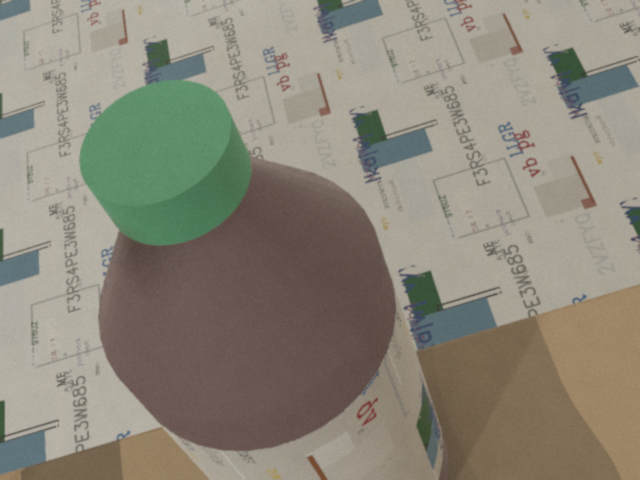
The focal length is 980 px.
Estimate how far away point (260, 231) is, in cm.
19.4
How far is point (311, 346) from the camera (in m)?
0.202
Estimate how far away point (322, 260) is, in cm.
20.3
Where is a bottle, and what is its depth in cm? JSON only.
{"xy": [251, 302], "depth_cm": 19.5}
